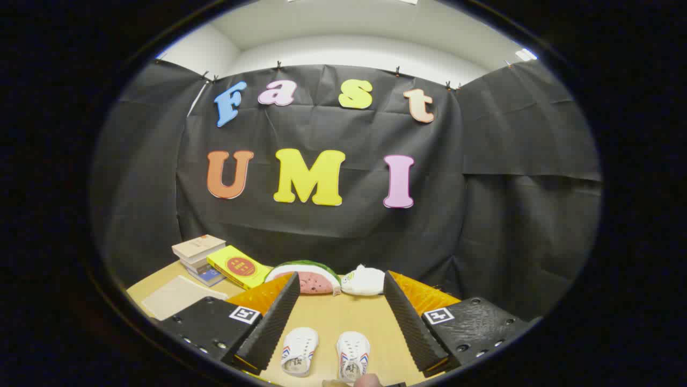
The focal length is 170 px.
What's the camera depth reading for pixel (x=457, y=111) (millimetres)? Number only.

885

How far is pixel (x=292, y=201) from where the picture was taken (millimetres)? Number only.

848

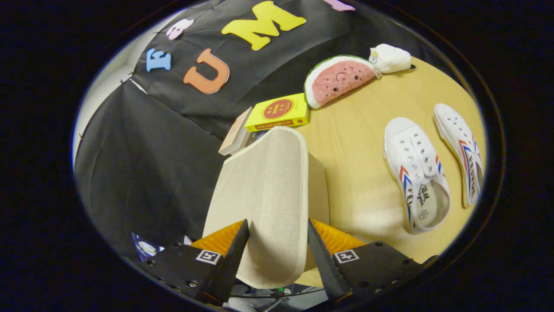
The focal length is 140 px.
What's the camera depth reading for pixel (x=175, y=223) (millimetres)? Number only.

676

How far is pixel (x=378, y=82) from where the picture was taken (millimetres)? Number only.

310

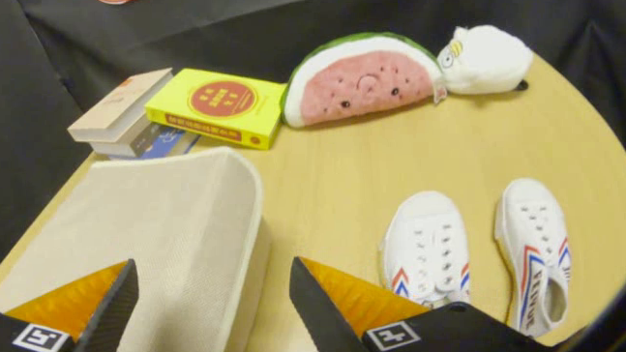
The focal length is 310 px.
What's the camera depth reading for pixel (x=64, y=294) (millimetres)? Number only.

87

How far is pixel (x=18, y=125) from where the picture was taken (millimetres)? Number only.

636

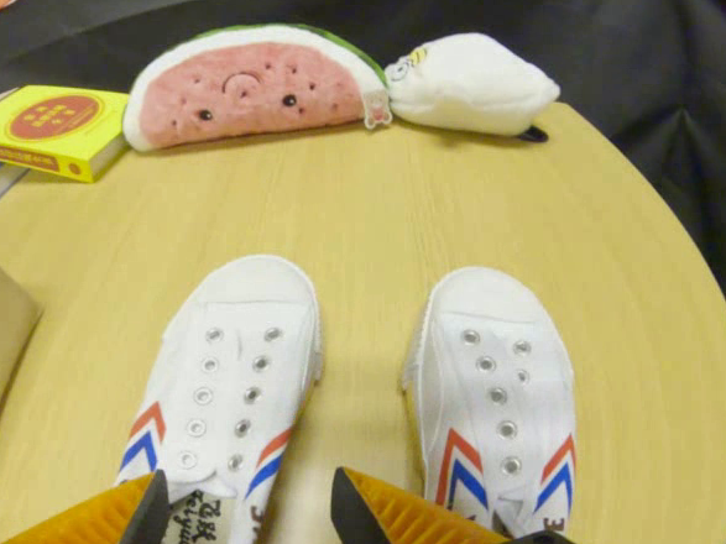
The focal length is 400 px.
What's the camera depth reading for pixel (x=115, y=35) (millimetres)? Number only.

485

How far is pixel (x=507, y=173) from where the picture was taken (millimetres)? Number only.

374

